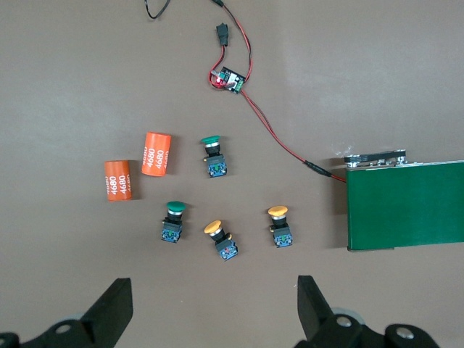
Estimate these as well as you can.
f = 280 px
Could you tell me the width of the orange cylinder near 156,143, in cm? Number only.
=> 4.6
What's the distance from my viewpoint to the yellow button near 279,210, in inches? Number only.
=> 22.0
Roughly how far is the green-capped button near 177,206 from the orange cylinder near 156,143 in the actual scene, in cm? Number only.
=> 13.2
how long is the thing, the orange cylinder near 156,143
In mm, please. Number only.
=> 83
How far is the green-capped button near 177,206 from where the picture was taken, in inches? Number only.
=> 22.1
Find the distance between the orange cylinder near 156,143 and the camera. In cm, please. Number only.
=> 53.0
